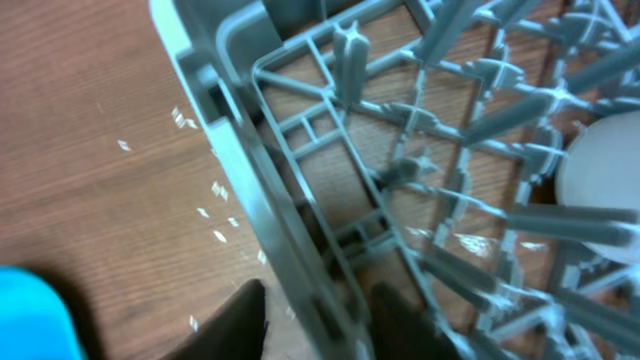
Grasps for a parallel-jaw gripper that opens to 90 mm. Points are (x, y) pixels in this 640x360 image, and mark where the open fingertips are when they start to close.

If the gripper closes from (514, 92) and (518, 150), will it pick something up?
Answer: Yes

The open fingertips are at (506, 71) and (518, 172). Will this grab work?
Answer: Yes

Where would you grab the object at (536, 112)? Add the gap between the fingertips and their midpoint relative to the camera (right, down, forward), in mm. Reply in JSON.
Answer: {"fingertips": [[503, 89], [508, 154]], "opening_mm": 37, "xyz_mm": [107, -32, 183]}

